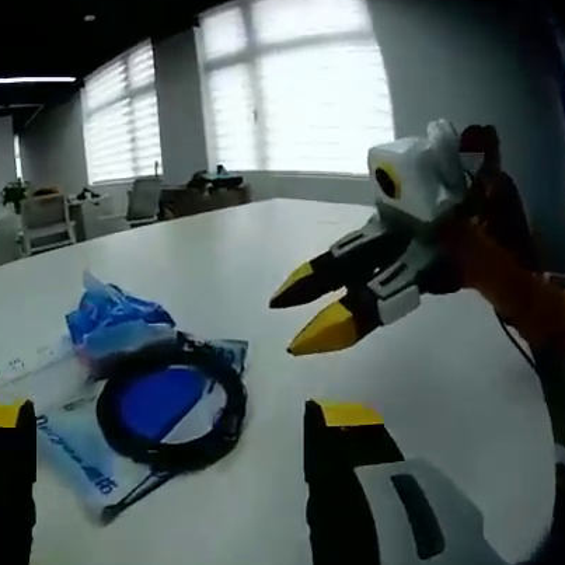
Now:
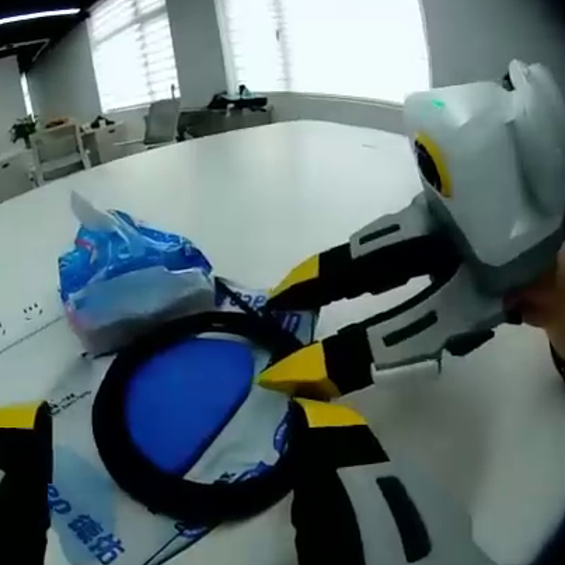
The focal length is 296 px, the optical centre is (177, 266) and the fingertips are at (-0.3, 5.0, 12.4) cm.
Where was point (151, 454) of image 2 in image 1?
[138, 429]
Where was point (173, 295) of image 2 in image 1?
[150, 338]
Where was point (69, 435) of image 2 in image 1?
[78, 422]
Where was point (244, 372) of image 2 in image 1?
[198, 386]
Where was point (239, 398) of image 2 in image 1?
[194, 400]
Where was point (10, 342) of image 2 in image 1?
[29, 371]
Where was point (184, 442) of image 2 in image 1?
[159, 423]
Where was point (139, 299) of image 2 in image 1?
[127, 340]
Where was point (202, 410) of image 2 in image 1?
[171, 406]
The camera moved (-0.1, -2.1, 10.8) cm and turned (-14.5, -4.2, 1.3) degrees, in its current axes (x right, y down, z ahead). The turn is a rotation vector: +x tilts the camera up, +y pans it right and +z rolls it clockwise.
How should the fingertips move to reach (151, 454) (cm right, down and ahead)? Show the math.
In image 1: (138, 429)
Lens distortion: large, but it mostly cancels out here
With the camera's turn undone = (138, 429) rotated by (14.5, 4.2, -1.3) degrees = (165, 341)
Shift in y = 341 − 454 = -113 px
Pixels from centre = 341 − 266 = 75 px
Depth = (focal length × move down − pixels from centre × move ahead) ÷ shift = (296 × (-2.1) − 75 × 10.8) ÷ (-113) = (-621.6 − 810) ÷ (-113) = -1431.6 ÷ (-113) = 12.7 cm
Right of the camera ≈ -1.3 cm
Down from the camera ≈ 9.4 cm
From the fingertips = (right, down, depth) − fingertips = (-1.3, 9.4, 12.7) − (-0.3, 5.0, 12.4) = (-1.0, 4.4, 0.3) cm
Would closing now pinch that exact spot? no
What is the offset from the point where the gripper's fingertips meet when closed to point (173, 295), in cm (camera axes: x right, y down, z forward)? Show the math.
In image 1: (150, 338)
Lens distortion: too large to triangulate
Depth by eye ≈ 19.7 cm
Right of the camera = (x − centre x) × depth ÷ focal length = (173 − 177) × 19.7 ÷ 296 = -0.3 cm
Down from the camera = (y − centre y) × depth ÷ focal length = (295 − 266) × 19.7 ÷ 296 = 1.9 cm
From the fingertips = (right, down, depth) − fingertips = (-0.3, 1.9, 19.7) − (-0.3, 5.0, 12.4) = (0.0, -3.1, 7.3) cm
Would closing now pinch that exact spot? no
